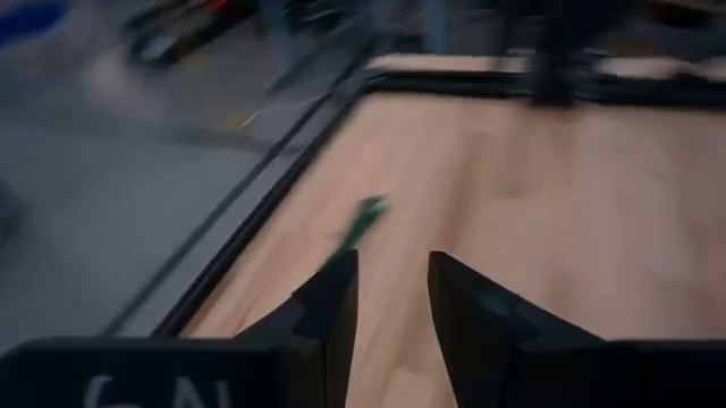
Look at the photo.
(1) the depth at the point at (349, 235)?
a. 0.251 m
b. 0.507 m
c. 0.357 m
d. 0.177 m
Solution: b
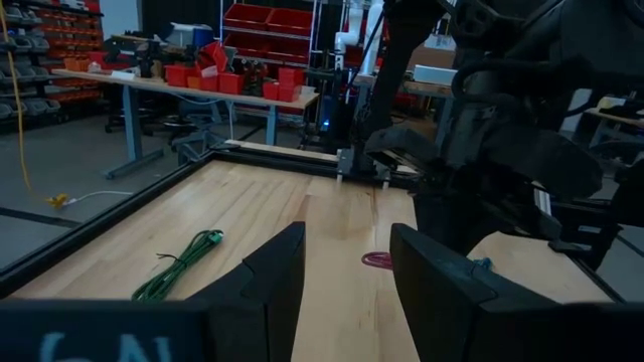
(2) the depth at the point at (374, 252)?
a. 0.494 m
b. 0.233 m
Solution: a
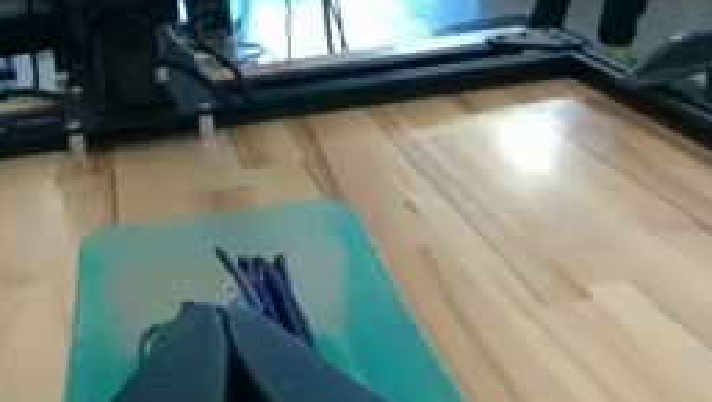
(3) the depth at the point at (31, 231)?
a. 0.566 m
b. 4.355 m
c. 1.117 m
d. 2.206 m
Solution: a
